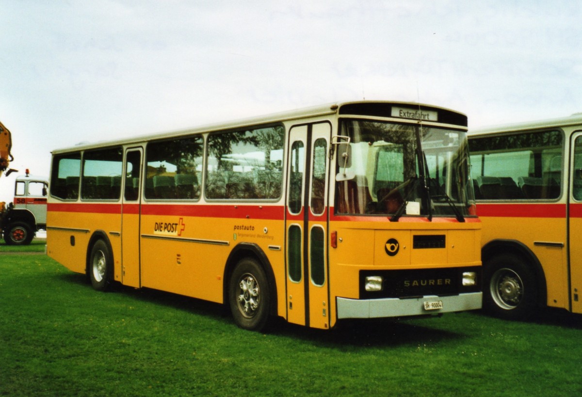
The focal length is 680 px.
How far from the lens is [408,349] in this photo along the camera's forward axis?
8172 millimetres

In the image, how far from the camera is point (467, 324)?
10.0 metres

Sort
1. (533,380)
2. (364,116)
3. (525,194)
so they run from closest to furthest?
(533,380)
(364,116)
(525,194)

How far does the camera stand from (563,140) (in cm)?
984

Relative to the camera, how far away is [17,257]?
20.3 m

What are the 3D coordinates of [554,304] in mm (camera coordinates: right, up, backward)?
(3761, -1515, -9789)

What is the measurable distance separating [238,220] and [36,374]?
3724 mm

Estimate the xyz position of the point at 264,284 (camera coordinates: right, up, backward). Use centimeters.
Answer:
(-35, -113, -903)

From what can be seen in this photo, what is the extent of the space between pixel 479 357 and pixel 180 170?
5685 mm

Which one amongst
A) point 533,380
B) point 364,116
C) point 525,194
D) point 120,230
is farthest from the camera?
point 120,230

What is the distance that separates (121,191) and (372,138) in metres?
6.32

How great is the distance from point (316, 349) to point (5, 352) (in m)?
3.51

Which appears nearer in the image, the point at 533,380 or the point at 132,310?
the point at 533,380

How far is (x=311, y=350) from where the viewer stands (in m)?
8.06

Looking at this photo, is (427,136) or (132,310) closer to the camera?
(427,136)

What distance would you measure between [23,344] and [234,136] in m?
4.02

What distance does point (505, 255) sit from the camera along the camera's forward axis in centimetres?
1045

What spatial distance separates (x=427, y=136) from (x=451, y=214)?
101 cm

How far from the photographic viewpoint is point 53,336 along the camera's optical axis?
27.9 feet

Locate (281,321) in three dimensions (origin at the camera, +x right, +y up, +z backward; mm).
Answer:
(-141, -1738, -9680)

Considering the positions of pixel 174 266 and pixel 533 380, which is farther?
pixel 174 266

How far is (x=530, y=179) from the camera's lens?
10250 millimetres

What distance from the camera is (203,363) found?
7258 millimetres
